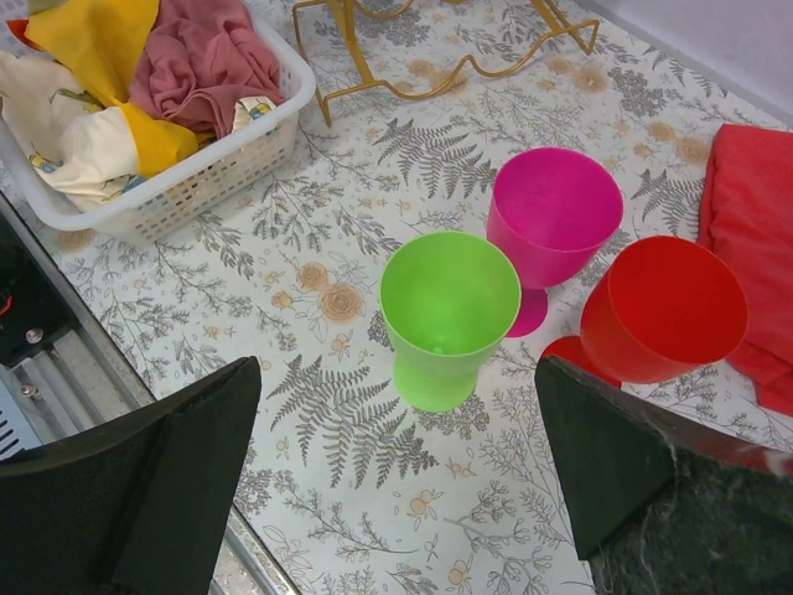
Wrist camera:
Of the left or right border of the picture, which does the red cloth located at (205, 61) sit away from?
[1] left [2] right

[2]

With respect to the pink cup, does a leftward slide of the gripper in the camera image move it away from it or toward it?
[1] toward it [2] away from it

[2]

